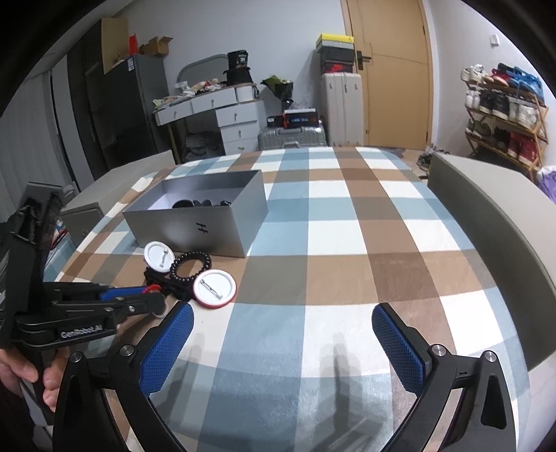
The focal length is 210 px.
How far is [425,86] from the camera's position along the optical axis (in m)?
1.38

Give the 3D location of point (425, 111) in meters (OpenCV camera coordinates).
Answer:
(1.480, -1.366, 1.567)

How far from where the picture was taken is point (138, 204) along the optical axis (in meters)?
0.26

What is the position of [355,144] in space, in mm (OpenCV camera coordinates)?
(561, -762, 1502)

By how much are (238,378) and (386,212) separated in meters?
0.26

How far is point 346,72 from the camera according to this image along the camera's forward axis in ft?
4.01

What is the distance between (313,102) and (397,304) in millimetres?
2099

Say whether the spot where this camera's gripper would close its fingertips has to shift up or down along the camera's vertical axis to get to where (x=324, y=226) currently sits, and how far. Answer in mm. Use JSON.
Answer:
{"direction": "up", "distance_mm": 55}

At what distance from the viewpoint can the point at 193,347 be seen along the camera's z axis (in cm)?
15.1

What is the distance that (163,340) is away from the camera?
7.3 centimetres

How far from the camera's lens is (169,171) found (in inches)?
21.49

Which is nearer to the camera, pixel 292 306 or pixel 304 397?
pixel 304 397

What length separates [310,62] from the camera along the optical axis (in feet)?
4.81

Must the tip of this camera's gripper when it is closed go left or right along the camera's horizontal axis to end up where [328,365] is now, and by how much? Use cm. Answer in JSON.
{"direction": "right", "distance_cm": 3.1}

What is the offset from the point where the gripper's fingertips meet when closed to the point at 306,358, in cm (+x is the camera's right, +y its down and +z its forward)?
(1.5, 4.8, 0.9)

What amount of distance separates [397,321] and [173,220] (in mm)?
230

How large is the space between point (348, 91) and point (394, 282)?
5.218 feet

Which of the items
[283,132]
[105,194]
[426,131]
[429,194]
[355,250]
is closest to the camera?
[355,250]

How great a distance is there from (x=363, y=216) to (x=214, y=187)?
8.30 inches

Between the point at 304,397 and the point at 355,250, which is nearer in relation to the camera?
the point at 304,397

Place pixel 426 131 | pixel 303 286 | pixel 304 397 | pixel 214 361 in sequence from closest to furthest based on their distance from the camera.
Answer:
pixel 304 397
pixel 214 361
pixel 303 286
pixel 426 131

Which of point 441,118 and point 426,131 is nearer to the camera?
point 441,118

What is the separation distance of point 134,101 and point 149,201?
1.99 metres

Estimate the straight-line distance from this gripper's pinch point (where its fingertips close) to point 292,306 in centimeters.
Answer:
5.2

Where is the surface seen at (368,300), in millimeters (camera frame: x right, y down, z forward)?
(73, 51, 170)

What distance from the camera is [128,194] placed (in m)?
0.46

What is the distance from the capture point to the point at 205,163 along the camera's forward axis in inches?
21.72
